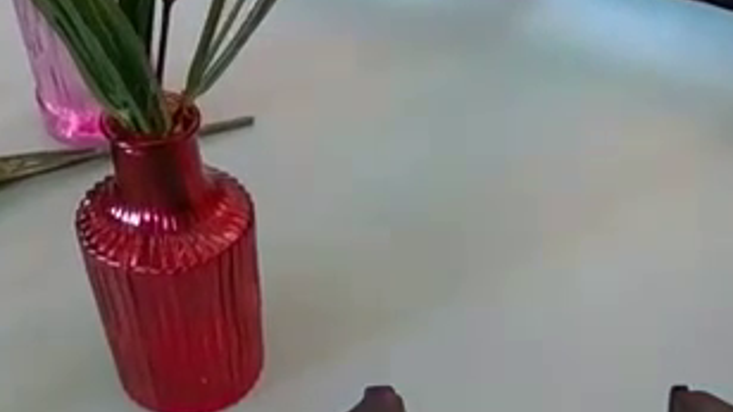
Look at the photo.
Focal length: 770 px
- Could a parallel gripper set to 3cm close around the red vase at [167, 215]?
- No
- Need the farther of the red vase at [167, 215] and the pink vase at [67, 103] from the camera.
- The pink vase
